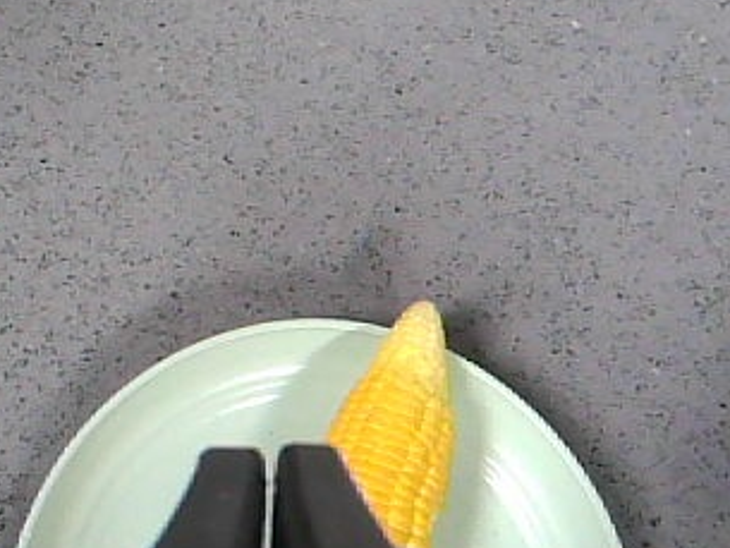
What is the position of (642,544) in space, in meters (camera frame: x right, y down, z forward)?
(0.093, 0.092, 0.417)

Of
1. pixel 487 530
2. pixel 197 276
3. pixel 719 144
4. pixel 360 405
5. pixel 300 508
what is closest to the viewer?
pixel 300 508

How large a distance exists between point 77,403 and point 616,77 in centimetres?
25.2

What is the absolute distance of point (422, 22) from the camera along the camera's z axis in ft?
1.626

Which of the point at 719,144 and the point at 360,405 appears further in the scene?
the point at 719,144

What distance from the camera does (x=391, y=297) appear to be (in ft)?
1.456

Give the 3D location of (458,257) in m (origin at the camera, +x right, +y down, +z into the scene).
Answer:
(0.035, -0.007, 0.453)

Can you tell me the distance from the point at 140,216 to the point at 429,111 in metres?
0.124

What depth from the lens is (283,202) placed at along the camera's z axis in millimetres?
456

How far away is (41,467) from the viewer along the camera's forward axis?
40.8 centimetres

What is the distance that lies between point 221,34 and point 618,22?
0.166 m

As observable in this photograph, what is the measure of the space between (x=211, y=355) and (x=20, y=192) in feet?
0.360

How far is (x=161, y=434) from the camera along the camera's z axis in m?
0.400

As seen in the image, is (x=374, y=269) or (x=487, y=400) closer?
(x=487, y=400)

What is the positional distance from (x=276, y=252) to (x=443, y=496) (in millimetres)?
121

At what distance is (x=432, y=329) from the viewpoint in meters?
0.392

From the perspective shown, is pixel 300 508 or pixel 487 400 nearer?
pixel 300 508

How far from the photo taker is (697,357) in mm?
446

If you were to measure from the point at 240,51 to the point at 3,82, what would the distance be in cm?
9.7

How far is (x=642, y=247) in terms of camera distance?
0.462 meters

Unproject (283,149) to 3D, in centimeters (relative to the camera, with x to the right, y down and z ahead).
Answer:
(-3.2, -5.0, 46.5)

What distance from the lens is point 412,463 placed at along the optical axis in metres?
0.365

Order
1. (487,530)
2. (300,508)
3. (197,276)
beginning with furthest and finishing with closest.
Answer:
(197,276) → (487,530) → (300,508)
